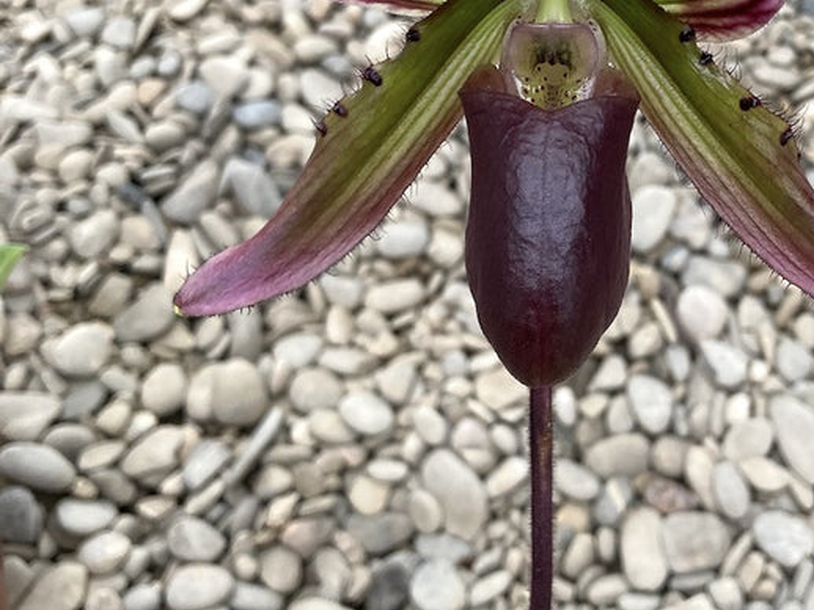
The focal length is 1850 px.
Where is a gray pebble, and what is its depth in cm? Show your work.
Location: (456, 492)
Edges: (434, 451), (476, 535)
Apparent size = √((476 − 434)² + (535 − 451)²) = 94 px
True size ≈ 1.7 cm
Distance from the camera = focal length × true size / apparent size = 1850 × 1.7 / 94 = 33.5 cm
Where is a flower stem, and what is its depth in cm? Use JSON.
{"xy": [539, 533], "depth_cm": 23.4}
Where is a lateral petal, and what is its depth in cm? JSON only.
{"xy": [750, 165], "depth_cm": 23.5}
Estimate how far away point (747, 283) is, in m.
0.357
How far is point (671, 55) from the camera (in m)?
0.238
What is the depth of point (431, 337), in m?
0.348
